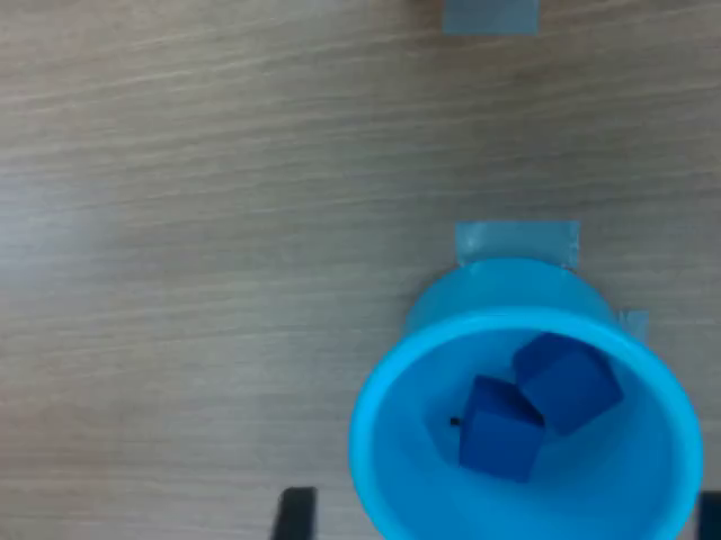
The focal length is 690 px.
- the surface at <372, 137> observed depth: 252 millimetres
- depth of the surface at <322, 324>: 280 millimetres
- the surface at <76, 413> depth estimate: 315 millimetres
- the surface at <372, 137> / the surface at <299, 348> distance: 93 millimetres
